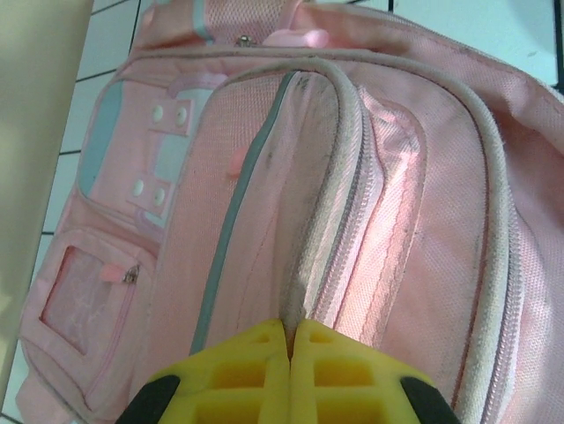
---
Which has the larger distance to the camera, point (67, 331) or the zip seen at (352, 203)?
Point (67, 331).
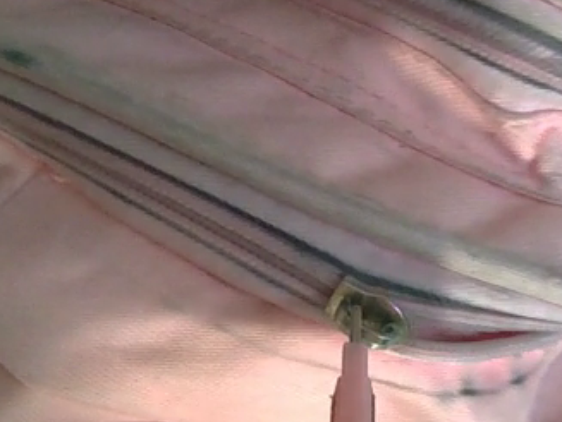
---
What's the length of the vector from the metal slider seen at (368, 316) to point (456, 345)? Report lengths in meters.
0.018 meters.
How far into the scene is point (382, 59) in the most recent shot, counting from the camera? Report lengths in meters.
0.131 meters.
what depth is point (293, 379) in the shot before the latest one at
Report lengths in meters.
0.065 meters.
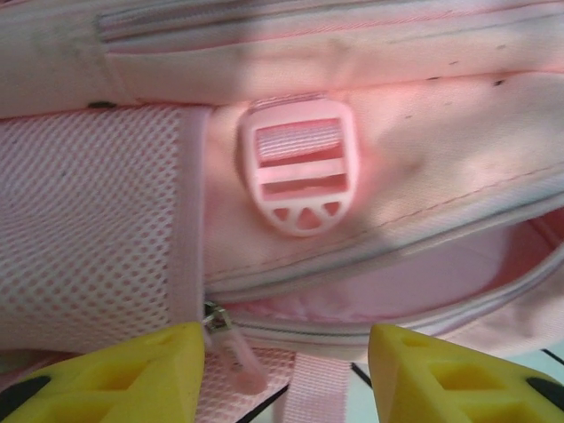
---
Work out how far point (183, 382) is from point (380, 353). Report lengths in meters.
0.047 meters.
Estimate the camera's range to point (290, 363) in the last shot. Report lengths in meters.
0.156 meters.
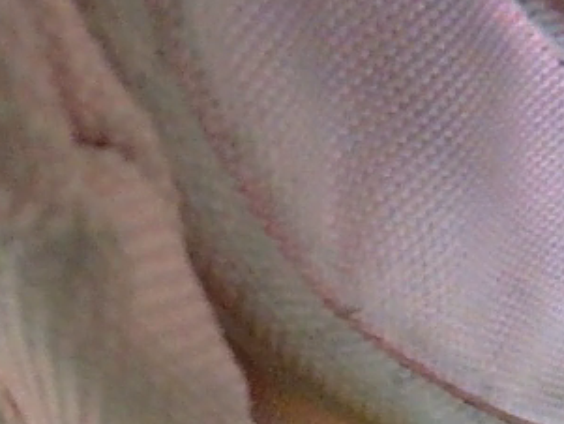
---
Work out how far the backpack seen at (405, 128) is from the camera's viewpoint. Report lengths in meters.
0.080 meters.
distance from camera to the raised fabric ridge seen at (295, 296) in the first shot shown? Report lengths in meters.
0.101 meters.
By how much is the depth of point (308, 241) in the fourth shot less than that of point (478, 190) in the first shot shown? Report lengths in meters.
0.056 meters.
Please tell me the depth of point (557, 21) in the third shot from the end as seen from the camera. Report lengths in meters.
0.113 meters.
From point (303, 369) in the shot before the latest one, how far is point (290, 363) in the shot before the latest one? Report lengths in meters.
0.006 meters.
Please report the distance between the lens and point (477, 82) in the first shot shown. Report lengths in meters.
0.168 meters.
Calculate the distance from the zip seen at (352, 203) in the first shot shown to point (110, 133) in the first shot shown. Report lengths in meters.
0.283 meters.
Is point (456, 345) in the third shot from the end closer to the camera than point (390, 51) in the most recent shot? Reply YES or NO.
NO.
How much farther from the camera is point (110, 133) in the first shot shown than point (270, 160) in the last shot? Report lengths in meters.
0.249 meters.
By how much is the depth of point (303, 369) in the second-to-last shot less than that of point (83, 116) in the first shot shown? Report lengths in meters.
0.270 meters.
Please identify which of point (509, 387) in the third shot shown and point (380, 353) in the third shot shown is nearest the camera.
Point (509, 387) in the third shot shown.
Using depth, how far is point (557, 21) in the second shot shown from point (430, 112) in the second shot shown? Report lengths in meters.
0.028 meters.
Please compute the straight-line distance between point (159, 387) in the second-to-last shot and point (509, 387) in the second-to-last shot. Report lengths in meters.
0.063 meters.
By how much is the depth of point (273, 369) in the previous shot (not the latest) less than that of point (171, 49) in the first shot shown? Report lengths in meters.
0.145 meters.
